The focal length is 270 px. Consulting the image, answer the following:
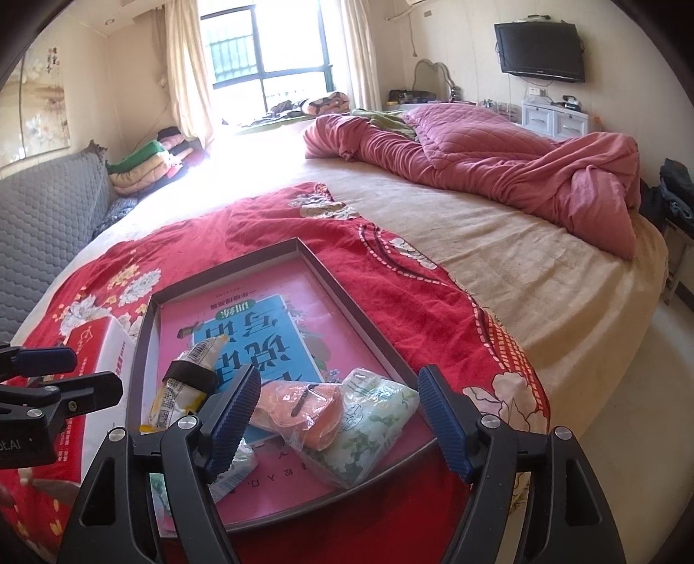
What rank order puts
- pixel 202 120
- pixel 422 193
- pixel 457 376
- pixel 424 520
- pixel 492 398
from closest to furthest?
1. pixel 424 520
2. pixel 492 398
3. pixel 457 376
4. pixel 422 193
5. pixel 202 120

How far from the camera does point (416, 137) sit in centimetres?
79.9

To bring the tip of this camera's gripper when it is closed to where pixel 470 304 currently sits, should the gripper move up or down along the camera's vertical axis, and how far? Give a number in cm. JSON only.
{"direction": "up", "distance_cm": 3.0}

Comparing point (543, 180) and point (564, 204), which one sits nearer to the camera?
point (564, 204)

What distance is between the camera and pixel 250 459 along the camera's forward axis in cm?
14.4

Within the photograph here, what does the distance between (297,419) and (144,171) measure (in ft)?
6.759

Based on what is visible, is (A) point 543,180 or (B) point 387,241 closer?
(B) point 387,241

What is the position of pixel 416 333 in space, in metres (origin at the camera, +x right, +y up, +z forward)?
(0.068, -0.033, 0.239)

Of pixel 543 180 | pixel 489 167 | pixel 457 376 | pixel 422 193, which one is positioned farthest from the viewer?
pixel 422 193

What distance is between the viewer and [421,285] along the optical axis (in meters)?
0.278

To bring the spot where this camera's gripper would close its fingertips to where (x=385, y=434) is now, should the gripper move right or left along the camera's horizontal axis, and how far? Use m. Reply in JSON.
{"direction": "right", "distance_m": 0.025}

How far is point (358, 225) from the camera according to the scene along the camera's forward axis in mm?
402

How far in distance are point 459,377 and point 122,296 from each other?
552 mm

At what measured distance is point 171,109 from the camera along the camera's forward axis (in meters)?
1.761

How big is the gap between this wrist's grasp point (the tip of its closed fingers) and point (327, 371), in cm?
9.3

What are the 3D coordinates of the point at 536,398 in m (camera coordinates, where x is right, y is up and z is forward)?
(0.154, -0.080, 0.160)

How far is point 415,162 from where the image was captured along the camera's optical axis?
23.78 inches

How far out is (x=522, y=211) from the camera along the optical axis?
42.6 cm

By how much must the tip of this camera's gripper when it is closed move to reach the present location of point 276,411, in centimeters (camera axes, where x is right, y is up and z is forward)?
(-4.0, -3.2, 1.8)

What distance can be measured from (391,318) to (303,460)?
0.501 feet

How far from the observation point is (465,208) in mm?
452

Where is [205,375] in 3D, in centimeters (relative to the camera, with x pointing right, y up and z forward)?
(-10.9, -6.3, 18.9)

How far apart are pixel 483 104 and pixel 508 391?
2661 mm

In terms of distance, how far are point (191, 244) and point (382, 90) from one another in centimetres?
318.4

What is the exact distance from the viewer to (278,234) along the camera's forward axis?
424 millimetres

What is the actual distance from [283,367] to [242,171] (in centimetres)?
114.6

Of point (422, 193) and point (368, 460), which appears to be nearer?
point (368, 460)
